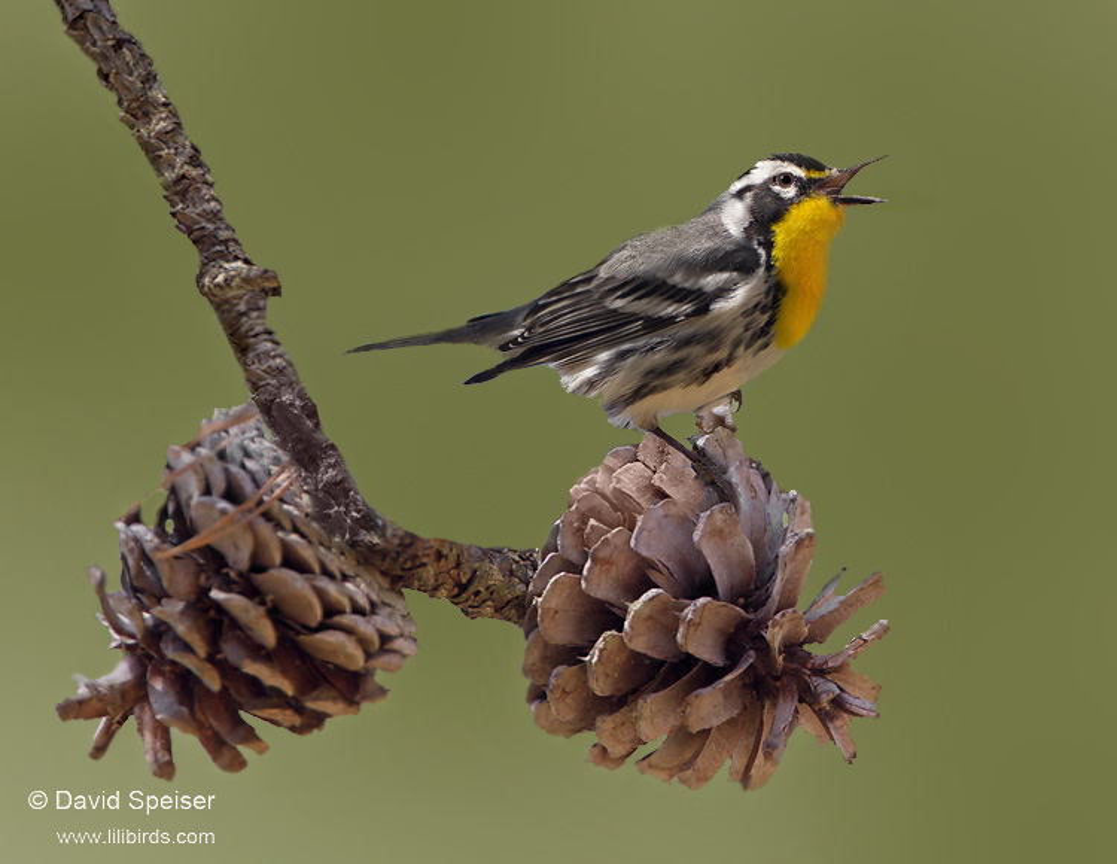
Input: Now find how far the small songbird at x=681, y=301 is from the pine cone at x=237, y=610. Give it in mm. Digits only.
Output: 138
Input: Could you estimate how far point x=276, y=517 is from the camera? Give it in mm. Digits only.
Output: 320
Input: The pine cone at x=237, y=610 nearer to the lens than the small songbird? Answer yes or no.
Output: Yes.
